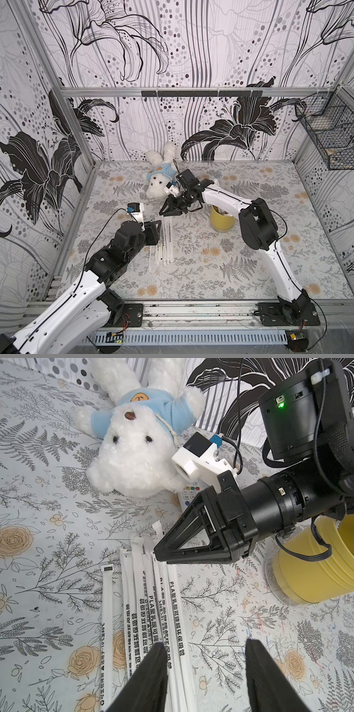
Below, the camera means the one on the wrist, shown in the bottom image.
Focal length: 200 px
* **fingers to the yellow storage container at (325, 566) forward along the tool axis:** 16.5 centimetres
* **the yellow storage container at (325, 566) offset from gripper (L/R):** right: 16.7 centimetres
